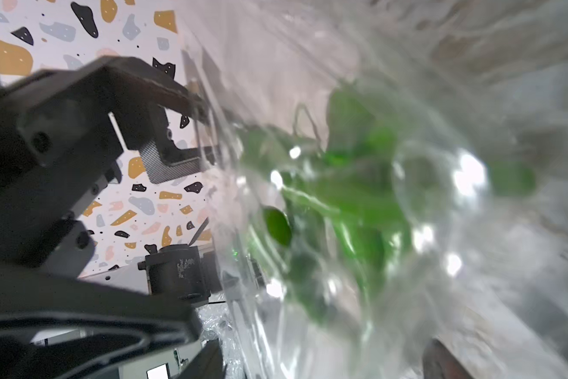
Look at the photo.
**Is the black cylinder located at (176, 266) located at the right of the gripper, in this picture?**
No.

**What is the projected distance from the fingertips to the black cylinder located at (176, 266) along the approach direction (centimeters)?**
27.8

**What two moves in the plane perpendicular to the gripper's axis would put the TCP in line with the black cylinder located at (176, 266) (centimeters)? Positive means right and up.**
(-22.3, -20.3)

